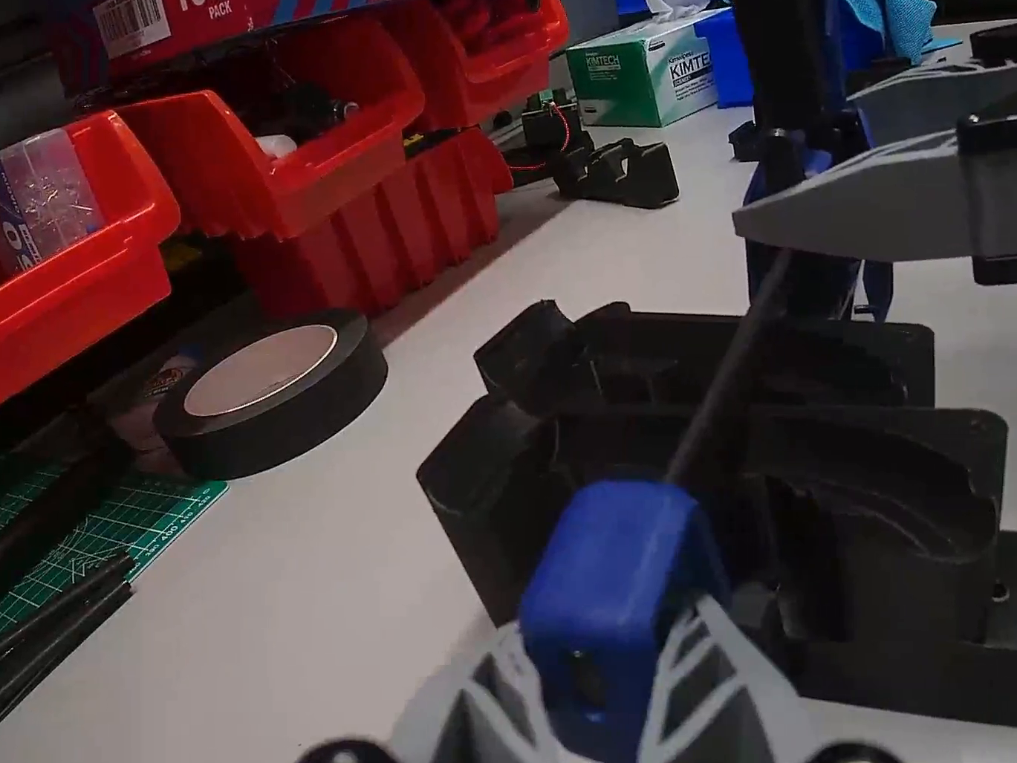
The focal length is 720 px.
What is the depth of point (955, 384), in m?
0.23
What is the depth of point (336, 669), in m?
0.20
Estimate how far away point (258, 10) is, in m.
0.25
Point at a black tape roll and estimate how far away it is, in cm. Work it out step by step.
Location: (278, 394)
Endpoints: (168, 444), (379, 349)
Size in pixels = sqrt((379 - 168)^2 + (444 - 349)^2) = 231 px
True size ≈ 10.2 cm
Depth = focal length * true size / size in pixels = 720 * 10.2 / 231 = 31.8 cm
